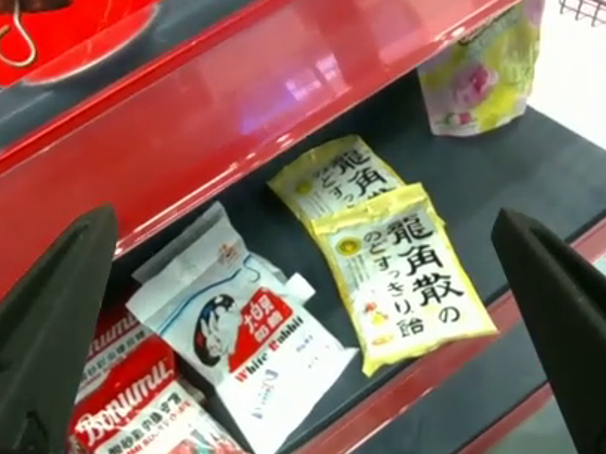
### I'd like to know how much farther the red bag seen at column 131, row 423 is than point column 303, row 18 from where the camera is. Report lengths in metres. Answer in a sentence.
The front-to-back separation from point column 303, row 18 back to the red bag seen at column 131, row 423 is 0.318 m.

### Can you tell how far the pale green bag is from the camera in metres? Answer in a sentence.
The estimated depth of the pale green bag from the camera is 0.587 m.

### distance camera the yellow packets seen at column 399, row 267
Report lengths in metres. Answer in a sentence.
Seen from the camera, the yellow packets seen at column 399, row 267 lies at a depth of 0.526 m.

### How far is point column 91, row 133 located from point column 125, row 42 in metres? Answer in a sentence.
The distance of point column 91, row 133 from point column 125, row 42 is about 0.026 m.

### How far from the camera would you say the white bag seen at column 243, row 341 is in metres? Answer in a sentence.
From the viewpoint of this photo, the white bag seen at column 243, row 341 is 0.493 m away.

